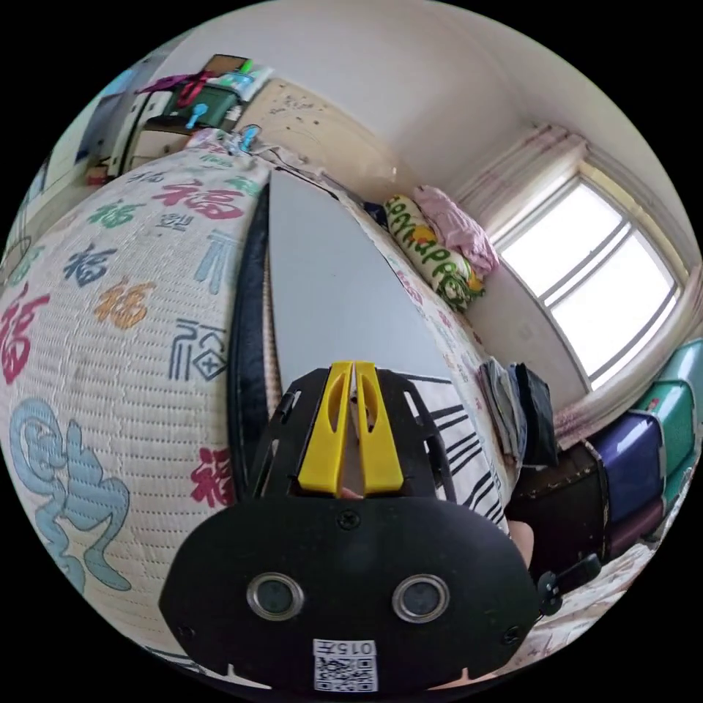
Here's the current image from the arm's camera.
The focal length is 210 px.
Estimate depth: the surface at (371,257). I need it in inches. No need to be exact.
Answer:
28 inches
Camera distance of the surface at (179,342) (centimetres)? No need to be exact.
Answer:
17 centimetres
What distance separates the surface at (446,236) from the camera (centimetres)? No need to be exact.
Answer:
127 centimetres
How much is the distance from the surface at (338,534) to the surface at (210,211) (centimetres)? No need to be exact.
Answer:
57 centimetres
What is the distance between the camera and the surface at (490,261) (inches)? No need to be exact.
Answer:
54 inches
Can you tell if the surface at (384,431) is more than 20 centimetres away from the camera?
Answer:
no
